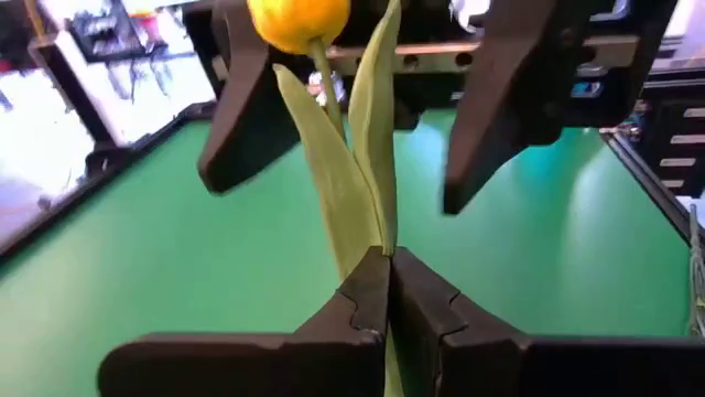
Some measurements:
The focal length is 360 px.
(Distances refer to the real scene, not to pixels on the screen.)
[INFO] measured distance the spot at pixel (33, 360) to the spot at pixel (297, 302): 23.3 cm
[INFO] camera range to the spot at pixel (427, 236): 37.9 cm
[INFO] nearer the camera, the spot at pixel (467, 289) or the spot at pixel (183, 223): the spot at pixel (467, 289)
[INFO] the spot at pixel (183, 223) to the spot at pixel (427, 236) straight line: 30.6 cm
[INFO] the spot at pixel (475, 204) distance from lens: 41.5 cm
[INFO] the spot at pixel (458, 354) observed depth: 5.2 cm
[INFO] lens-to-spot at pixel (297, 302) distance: 32.6 cm
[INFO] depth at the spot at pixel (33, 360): 30.8 cm
